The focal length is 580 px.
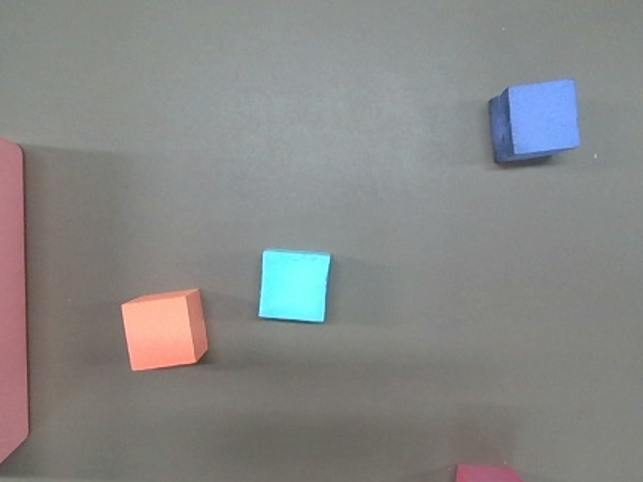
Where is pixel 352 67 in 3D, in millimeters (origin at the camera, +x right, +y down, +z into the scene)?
(30, -165, 570)

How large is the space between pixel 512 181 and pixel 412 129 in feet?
0.363

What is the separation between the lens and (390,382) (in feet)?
1.896

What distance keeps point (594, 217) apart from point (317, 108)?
294 millimetres

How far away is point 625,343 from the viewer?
1.890 ft

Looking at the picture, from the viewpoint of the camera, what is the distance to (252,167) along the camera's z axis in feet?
1.880

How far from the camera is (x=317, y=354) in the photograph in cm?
57.7

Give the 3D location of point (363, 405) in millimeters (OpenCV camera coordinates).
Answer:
(43, 168, 578)

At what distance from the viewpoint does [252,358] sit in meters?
0.578

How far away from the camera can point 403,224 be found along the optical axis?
57.4 centimetres

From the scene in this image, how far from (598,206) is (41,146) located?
551 mm

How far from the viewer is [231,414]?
0.579 meters

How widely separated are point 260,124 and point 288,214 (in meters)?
0.090

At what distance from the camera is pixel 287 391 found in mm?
578

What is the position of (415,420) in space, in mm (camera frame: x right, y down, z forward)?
(96, 184, 579)

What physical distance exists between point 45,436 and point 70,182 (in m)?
0.261

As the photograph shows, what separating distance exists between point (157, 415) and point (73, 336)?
0.116 m

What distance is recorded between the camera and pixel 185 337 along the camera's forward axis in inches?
20.23
